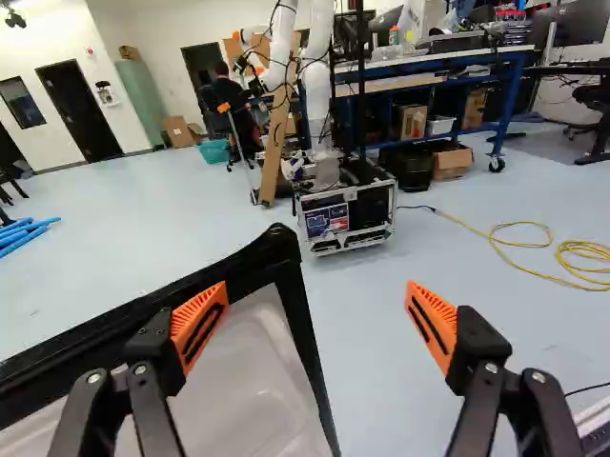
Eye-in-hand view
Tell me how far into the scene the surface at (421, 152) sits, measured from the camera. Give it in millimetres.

2065 millimetres

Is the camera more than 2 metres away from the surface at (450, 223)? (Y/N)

N

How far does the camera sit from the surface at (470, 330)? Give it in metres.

0.118 metres

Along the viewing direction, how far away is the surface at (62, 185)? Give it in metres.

4.060 metres

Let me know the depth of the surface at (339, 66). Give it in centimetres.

159.6 centimetres

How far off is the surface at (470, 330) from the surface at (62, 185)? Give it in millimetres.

6233 millimetres

